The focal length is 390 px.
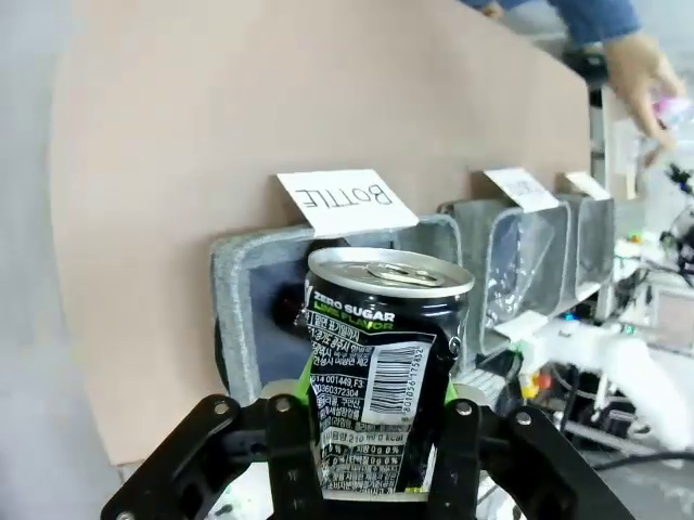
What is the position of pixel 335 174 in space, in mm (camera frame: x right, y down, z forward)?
(-13, -102, 434)

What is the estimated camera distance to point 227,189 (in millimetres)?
379

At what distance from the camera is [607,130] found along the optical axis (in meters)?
1.52

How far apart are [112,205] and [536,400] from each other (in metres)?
1.25

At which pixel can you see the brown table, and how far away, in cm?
(217, 99), 35.5 cm

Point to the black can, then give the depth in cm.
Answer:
(381, 368), 10.5 cm

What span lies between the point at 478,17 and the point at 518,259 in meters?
0.46

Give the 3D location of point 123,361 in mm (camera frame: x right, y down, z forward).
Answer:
(-221, 94, 337)

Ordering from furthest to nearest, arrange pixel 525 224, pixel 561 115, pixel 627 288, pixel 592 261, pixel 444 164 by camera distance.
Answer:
pixel 627 288, pixel 592 261, pixel 561 115, pixel 525 224, pixel 444 164

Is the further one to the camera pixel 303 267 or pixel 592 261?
pixel 592 261

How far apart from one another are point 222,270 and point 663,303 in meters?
2.96

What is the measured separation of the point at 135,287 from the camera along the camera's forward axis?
1.106 ft

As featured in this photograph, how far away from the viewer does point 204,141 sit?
14.01 inches

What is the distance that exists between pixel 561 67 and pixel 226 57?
32.93 inches

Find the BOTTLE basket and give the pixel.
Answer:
[244,282]

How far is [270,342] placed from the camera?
43.1 cm

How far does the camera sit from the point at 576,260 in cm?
71.4

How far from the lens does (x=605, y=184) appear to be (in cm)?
155.9

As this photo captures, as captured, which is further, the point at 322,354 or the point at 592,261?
the point at 592,261

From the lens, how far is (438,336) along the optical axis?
0.10 metres
